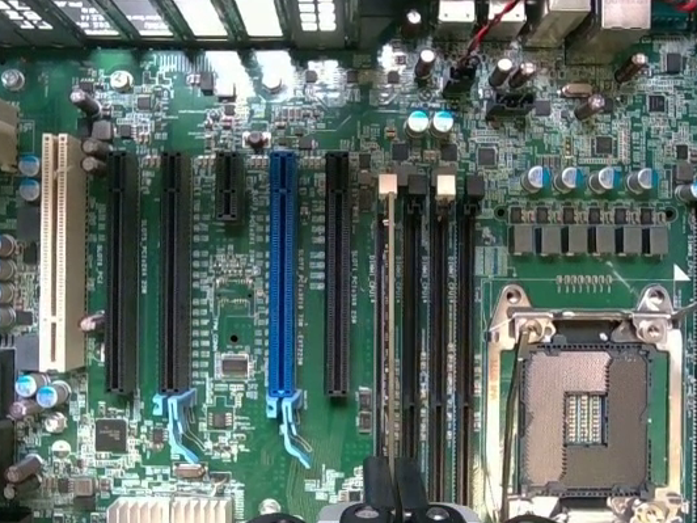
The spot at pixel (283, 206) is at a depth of 0.193 m.
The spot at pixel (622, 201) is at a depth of 0.201 m.
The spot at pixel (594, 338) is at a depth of 0.198 m.
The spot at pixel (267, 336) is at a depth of 0.195 m.
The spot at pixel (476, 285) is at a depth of 0.199 m.
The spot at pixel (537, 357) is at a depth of 0.197 m.
